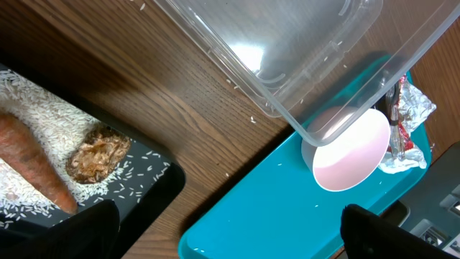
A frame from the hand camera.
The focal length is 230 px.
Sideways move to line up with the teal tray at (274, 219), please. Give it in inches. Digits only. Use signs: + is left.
-2.8
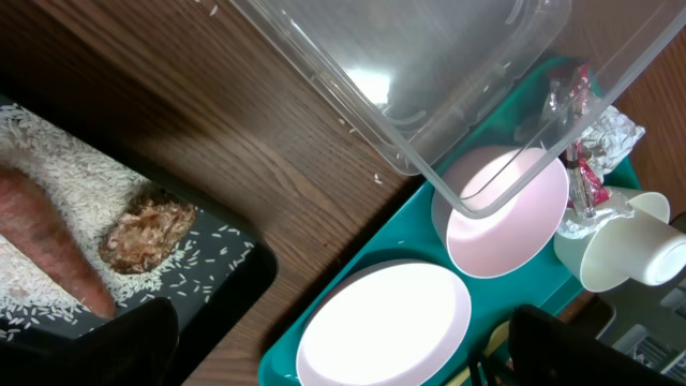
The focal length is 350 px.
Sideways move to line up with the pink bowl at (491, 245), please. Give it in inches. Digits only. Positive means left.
-5.6
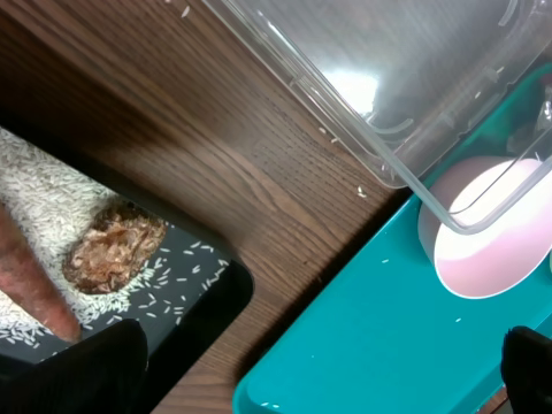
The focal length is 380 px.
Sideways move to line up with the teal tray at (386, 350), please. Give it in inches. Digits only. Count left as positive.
-2.4
